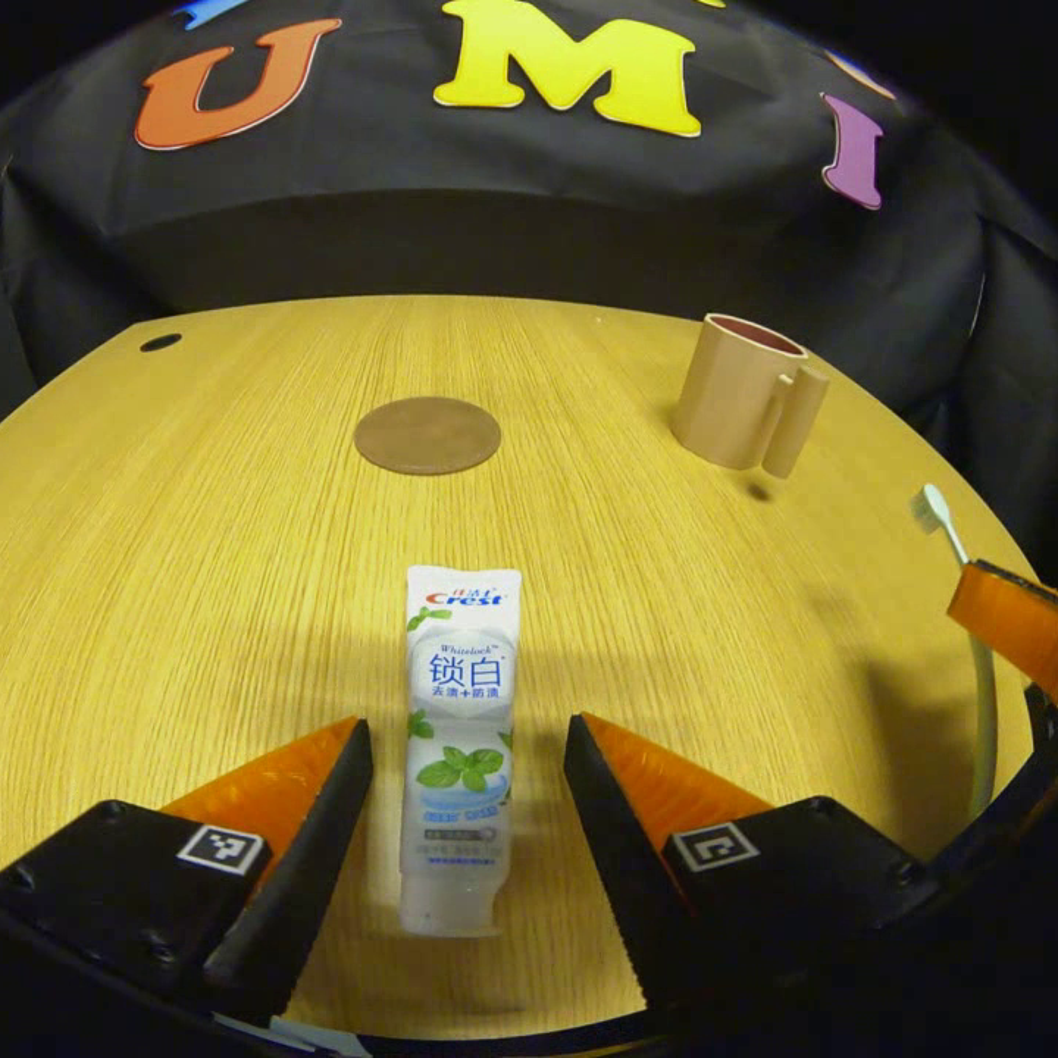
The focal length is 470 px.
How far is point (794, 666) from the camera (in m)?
0.175
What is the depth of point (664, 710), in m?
0.161
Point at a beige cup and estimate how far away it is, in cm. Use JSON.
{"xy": [750, 387], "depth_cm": 23.7}
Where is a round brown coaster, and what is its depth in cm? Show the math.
Pixel: (423, 435)
Edges: (354, 435), (500, 435)
Apparent span = 500 − 354 = 146 px
True span ≈ 9.4 cm
Depth = focal length × true span ÷ apparent span = 470 × 9.4 ÷ 146 = 30.3 cm
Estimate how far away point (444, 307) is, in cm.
50.5
